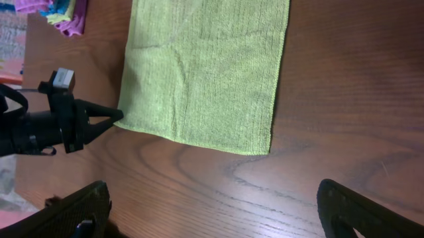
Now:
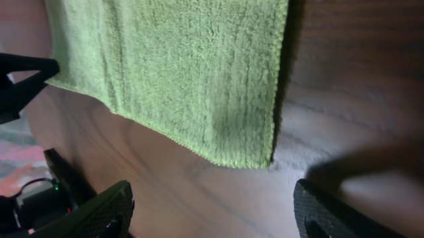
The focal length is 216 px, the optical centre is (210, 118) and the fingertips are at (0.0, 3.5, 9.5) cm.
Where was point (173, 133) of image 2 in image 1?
[218, 146]
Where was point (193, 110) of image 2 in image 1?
[231, 133]
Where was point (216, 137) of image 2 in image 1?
[247, 140]
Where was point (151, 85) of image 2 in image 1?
[205, 123]
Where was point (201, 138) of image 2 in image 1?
[236, 145]
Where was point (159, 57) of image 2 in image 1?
[213, 110]
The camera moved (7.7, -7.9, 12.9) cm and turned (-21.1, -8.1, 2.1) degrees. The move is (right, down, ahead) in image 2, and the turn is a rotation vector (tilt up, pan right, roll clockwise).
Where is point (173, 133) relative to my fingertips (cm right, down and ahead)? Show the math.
In image 1: (218, 146)
Lens distortion: small
With the camera's turn undone = (218, 146) rotated by (21.1, 8.1, -2.1) degrees = (249, 64)
Parallax in x = 249 − 173 = 76 px
Pixels from centre = 249 − 210 = 39 px
Depth = (focal length × move right − pixels from centre × move ahead) ÷ parallax = (216 × 7.7 − 39 × 12.9) ÷ 76 = (1663.2 − 503.1) ÷ 76 = 1160.1 ÷ 76 = 15.3 cm
Right of the camera = (x − centre x) × depth ÷ focal length = (173 − 210) × 15.3 ÷ 216 = -2.6 cm
Down from the camera = (y − centre y) × depth ÷ focal length = (133 − 118) × 15.3 ÷ 216 = 1.1 cm
From the fingertips = (right, down, depth) − fingertips = (-2.6, 1.1, 15.3) − (0.0, 3.5, 9.5) = (-2.6, -2.4, 5.8) cm
Between the fingers? no
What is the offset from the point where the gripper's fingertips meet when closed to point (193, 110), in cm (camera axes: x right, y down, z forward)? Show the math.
In image 1: (231, 133)
Lens distortion: small
With the camera's turn undone = (231, 133) rotated by (21.1, 8.1, -2.1) degrees = (264, 49)
Parallax in x = 264 − 193 = 71 px
Pixels from centre = 264 − 210 = 54 px
Depth = (focal length × move right − pixels from centre × move ahead) ÷ parallax = (216 × 7.7 − 54 × 12.9) ÷ 71 = (1663.2 − 696.6) ÷ 71 = 966.6 ÷ 71 = 13.6 cm
Right of the camera = (x − centre x) × depth ÷ focal length = (193 − 210) × 13.6 ÷ 216 = -1.1 cm
Down from the camera = (y − centre y) × depth ÷ focal length = (110 − 118) × 13.6 ÷ 216 = -0.5 cm
From the fingertips = (right, down, depth) − fingertips = (-1.1, -0.5, 13.6) − (0.0, 3.5, 9.5) = (-1.1, -4.0, 4.1) cm
Between the fingers? no
